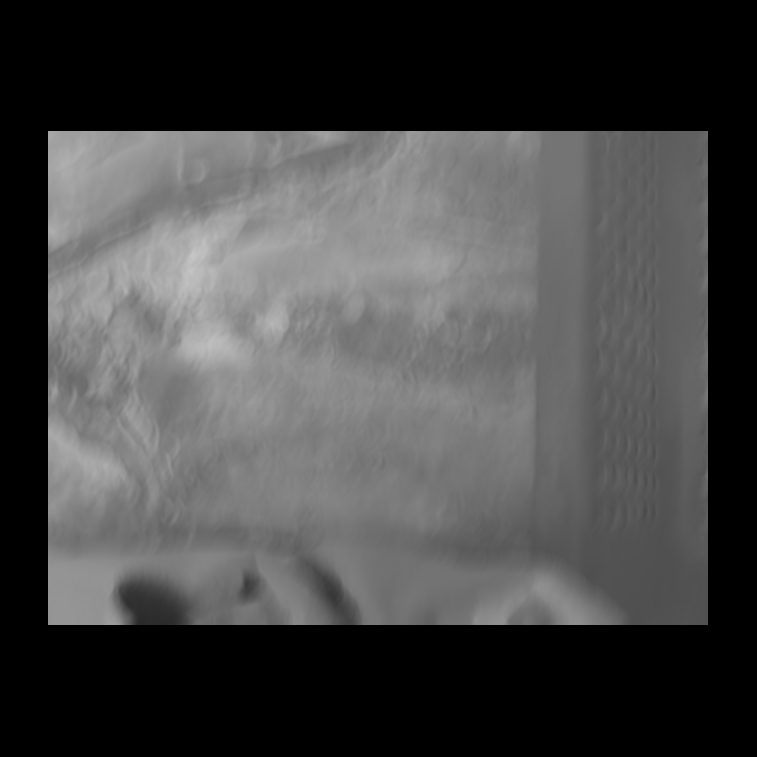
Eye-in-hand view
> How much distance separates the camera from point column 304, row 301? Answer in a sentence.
It's about 13.5 inches away.
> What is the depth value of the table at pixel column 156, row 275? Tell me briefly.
Maybe 14.5 inches.
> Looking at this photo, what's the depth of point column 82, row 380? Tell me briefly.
About 14.7 inches from the camera.
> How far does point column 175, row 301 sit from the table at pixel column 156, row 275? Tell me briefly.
About 0.7 inches apart.
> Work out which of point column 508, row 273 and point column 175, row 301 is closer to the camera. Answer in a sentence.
Point column 508, row 273 is closer.
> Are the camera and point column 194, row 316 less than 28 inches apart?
yes
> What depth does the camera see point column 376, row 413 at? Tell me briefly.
Roughly 12.7 inches.
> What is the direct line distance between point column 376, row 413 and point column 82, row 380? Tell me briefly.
6.0 inches
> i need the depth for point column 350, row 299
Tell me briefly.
About 13.2 inches.
